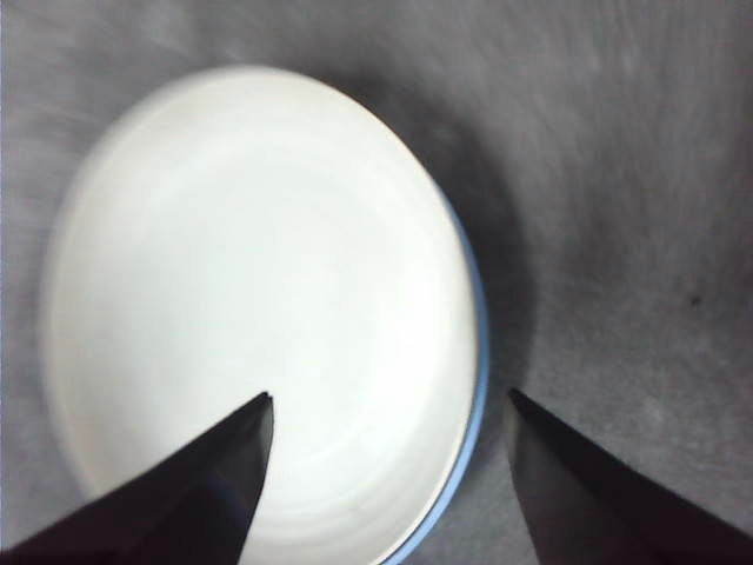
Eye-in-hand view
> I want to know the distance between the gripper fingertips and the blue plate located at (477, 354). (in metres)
The gap is 0.053 m.
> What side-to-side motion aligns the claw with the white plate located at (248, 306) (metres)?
Something like 0.061 m to the left.
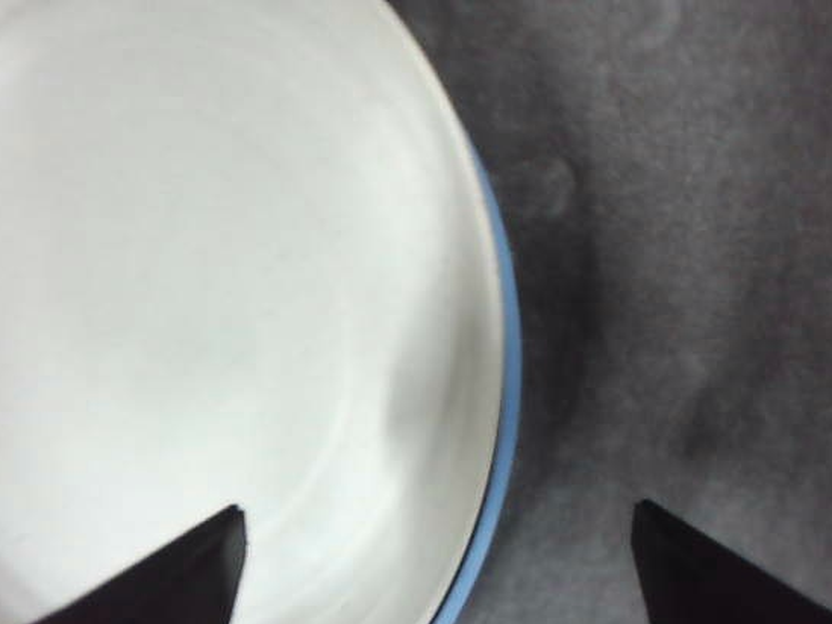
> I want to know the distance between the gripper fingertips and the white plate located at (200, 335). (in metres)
The gap is 0.089 m.
